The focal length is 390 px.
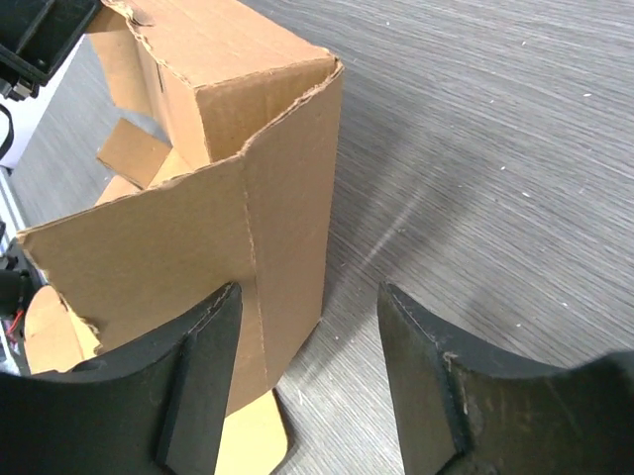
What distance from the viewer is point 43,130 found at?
61.6 cm

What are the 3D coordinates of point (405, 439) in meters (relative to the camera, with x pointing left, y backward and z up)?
(-0.026, -0.105, -0.054)

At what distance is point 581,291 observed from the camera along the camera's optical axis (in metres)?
0.20

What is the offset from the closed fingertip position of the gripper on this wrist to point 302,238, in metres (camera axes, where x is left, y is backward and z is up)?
(0.002, -0.034, 0.019)

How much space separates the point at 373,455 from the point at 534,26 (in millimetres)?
284

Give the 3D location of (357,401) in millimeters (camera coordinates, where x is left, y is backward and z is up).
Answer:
(-29, -249, -102)

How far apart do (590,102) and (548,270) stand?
98 mm

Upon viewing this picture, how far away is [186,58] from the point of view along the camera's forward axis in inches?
5.64

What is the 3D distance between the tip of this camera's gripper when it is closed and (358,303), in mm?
121

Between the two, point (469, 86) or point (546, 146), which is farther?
point (469, 86)

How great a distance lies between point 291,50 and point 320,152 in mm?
40

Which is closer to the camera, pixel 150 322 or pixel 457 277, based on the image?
pixel 150 322

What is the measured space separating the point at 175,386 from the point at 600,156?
0.773 ft

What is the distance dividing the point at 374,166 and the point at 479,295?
0.11 metres

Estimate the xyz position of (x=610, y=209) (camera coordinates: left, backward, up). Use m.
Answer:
(-0.155, -0.199, 0.017)

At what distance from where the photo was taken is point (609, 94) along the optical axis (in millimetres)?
211

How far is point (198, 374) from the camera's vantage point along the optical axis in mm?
95

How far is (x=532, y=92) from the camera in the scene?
9.16 inches

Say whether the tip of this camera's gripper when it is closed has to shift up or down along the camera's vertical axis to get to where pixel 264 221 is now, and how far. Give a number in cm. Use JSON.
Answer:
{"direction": "up", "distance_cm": 2.6}

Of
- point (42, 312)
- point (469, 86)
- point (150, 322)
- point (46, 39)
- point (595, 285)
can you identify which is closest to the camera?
point (150, 322)

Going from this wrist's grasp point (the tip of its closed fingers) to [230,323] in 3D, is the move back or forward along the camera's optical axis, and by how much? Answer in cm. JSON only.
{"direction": "back", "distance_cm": 2.1}

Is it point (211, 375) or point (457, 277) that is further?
point (457, 277)

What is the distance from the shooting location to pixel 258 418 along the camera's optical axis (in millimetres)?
285

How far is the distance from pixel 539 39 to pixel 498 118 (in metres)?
0.05

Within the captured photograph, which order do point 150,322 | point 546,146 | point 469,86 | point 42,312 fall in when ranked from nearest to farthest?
point 150,322 < point 546,146 < point 469,86 < point 42,312

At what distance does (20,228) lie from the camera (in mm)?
571

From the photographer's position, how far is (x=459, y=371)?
0.07 m
